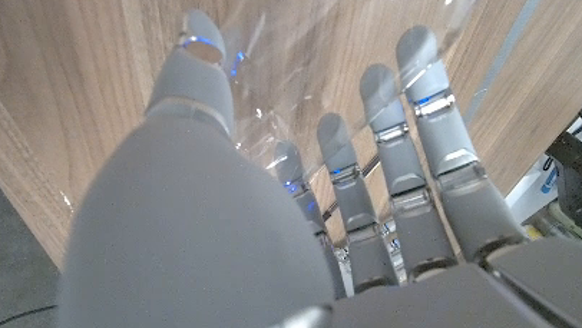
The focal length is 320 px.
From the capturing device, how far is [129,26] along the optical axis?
0.663ft

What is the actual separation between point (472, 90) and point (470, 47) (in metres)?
0.059

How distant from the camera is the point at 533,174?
662mm

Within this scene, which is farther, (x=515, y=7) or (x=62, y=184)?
(x=515, y=7)

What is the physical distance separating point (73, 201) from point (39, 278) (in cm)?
78.2

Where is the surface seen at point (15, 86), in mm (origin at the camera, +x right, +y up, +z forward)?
(-165, 41, 196)

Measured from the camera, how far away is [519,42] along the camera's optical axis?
356 millimetres

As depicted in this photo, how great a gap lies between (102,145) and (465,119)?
1.293 ft

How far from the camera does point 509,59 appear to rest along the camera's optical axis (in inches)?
14.40

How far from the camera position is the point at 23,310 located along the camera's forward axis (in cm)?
75.3

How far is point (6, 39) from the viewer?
0.182m

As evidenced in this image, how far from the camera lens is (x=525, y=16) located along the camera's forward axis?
335 mm

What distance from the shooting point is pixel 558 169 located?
2.066 ft

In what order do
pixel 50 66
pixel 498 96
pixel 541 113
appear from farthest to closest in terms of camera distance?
pixel 541 113, pixel 498 96, pixel 50 66

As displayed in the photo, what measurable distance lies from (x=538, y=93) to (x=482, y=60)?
5.96 inches

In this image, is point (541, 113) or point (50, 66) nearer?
point (50, 66)

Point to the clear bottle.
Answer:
(317, 19)

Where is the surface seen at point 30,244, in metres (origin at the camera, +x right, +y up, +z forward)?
(-0.730, -0.209, 0.868)
